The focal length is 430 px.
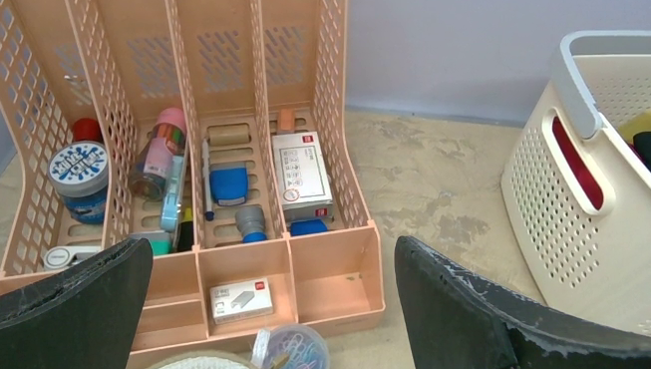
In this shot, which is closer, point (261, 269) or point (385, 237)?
point (261, 269)

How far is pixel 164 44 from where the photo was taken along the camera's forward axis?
1.563 ft

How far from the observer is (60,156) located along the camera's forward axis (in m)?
0.430

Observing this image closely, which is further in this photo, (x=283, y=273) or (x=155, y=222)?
(x=155, y=222)

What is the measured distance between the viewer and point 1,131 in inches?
21.30

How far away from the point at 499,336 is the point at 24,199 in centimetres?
43.7

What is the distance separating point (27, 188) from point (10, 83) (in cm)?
10.1

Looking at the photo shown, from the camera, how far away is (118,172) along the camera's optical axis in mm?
439

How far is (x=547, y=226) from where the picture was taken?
44.3 centimetres

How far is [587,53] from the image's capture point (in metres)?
0.459

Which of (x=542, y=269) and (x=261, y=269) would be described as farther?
(x=542, y=269)

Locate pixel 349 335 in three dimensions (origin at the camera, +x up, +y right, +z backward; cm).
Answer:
(-14.7, 2.2, -42.4)

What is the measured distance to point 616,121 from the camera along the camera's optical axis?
539mm

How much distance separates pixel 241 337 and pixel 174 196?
157 millimetres

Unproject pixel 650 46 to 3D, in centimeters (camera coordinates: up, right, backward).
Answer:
(14.4, 33.6, -46.6)

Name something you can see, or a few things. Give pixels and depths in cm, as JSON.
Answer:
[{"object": "clip jar", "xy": [300, 360], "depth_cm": 35.0}]

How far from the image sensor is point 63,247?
0.414m

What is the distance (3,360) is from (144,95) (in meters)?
0.506
